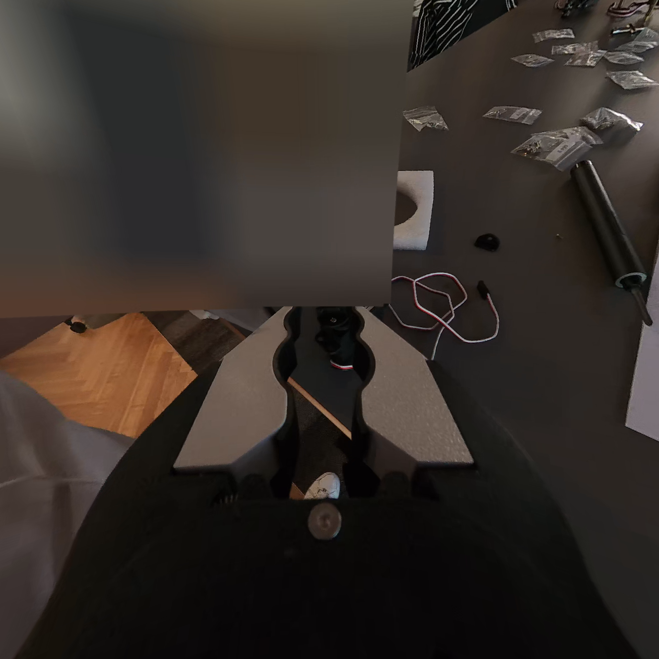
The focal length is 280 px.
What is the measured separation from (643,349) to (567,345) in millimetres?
42

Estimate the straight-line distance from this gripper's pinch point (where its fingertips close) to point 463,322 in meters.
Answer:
0.117

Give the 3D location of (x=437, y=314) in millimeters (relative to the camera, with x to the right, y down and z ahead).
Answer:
(84, -12, 215)

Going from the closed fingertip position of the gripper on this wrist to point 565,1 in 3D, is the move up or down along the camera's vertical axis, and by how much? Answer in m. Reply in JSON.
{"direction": "up", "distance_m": 0.691}

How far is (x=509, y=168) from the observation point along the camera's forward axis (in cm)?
30.7

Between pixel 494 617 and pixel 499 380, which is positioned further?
pixel 499 380

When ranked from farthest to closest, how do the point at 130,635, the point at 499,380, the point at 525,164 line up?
the point at 525,164
the point at 499,380
the point at 130,635

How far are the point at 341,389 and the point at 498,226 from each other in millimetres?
214

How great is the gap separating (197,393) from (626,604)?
0.200m

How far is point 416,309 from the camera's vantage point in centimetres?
22.0

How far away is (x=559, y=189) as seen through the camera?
0.907 feet

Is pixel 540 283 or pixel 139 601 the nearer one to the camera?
pixel 139 601

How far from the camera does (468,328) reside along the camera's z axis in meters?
0.205

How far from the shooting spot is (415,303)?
203mm

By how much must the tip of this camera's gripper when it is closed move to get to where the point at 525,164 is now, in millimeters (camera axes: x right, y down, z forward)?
(220, -170, 154)

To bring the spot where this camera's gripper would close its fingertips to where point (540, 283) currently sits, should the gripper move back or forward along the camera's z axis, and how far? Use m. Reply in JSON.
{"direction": "forward", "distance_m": 0.065}

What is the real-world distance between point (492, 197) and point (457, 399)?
0.287 meters

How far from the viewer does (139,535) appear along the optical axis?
5.2 cm

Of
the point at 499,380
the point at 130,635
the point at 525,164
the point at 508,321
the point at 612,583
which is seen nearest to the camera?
the point at 130,635

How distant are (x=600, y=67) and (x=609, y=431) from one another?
0.576 meters

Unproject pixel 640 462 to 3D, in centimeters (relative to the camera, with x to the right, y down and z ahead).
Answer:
(16.5, 7.1, 14.7)

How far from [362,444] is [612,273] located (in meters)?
0.257

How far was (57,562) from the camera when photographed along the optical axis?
0.115 m

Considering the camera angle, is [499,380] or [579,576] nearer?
[579,576]

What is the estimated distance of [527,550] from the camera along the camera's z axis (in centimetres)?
5.0

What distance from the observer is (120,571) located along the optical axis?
0.147ft

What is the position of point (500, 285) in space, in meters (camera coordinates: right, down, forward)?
(0.137, -0.036, 0.222)
